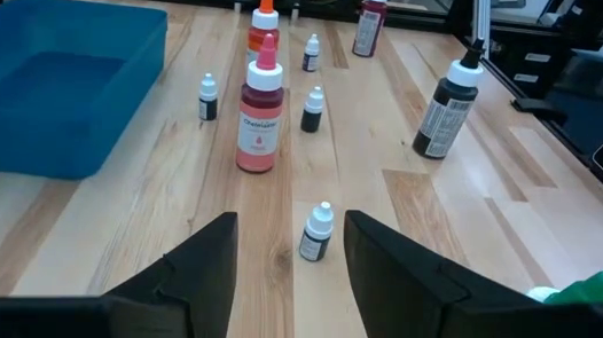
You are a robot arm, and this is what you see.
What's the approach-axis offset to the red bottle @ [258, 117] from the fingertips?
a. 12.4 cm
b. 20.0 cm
b
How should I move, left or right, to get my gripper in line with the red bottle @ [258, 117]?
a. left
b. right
a
